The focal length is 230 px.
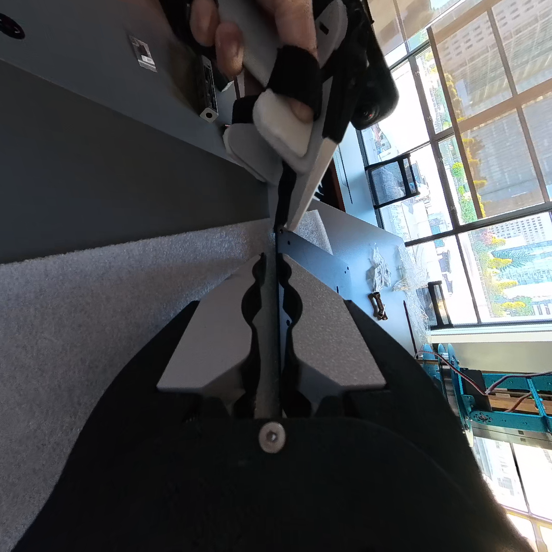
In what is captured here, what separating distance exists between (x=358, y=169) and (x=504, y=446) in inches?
142.85

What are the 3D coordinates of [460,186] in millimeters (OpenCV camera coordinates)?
(2284, -1107, 2863)

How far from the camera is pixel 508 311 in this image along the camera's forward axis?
2.679m

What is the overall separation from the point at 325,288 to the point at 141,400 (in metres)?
0.076

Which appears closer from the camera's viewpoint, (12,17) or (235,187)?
(235,187)

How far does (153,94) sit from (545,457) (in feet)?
14.669

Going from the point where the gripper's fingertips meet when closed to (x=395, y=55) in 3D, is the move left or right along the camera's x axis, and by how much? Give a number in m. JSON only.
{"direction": "right", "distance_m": 1.649}

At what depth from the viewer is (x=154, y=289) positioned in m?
0.105

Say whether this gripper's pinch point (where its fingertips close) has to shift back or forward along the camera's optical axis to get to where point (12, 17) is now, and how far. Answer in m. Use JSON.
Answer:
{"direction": "forward", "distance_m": 0.212}

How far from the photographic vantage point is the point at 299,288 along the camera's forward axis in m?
0.102

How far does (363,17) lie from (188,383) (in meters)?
0.236

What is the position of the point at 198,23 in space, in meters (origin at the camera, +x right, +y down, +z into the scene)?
(-0.045, -0.147, 0.135)

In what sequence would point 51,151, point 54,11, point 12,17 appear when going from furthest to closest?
point 54,11, point 12,17, point 51,151

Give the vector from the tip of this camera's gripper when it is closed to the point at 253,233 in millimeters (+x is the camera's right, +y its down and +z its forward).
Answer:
(-14, -17, 12)

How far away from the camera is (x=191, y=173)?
0.448ft

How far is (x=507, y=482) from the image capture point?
2.745m

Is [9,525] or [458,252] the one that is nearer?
[9,525]

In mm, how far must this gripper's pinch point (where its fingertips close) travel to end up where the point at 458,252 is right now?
3606

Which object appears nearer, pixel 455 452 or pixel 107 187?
pixel 455 452

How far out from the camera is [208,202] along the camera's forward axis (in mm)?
141

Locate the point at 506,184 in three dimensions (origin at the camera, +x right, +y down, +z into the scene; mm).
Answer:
(2595, -1033, 2612)

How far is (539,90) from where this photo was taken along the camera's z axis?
242.0 centimetres

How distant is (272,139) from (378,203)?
2544mm

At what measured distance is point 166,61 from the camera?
1.913 feet

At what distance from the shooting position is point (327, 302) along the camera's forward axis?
0.094 meters

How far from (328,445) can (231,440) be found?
2.1 cm

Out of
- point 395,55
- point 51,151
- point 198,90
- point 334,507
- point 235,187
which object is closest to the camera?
point 334,507
